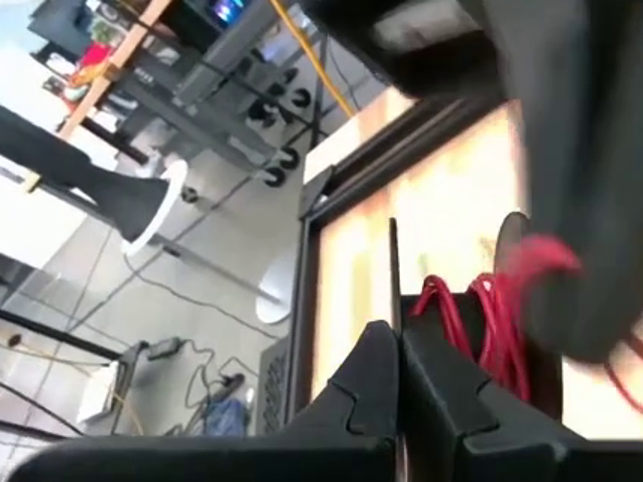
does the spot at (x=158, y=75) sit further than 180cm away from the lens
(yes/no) Yes.
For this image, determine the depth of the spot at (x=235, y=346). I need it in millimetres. 2173mm.
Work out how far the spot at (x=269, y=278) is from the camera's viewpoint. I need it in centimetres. 223.2cm.
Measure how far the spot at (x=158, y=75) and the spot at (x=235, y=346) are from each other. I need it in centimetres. 133.0cm.
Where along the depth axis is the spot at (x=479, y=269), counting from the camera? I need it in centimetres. 38.9cm.
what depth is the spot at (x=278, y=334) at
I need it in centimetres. 195.3cm.
